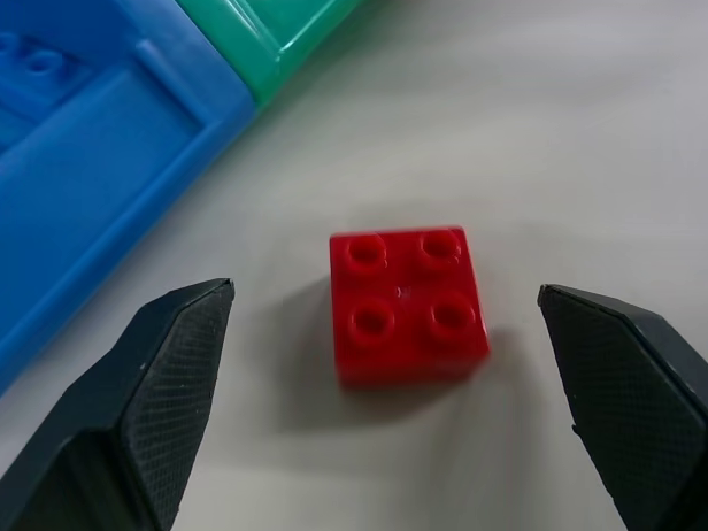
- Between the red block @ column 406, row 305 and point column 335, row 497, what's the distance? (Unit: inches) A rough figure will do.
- around 2 in
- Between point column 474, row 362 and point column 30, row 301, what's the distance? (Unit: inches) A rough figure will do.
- around 4 in
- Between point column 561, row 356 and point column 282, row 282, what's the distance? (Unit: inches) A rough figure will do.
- around 3 in
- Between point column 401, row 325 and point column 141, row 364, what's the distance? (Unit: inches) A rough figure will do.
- around 2 in
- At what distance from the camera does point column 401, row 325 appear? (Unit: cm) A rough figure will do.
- around 10 cm
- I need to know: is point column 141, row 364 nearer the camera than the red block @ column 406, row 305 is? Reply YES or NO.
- YES
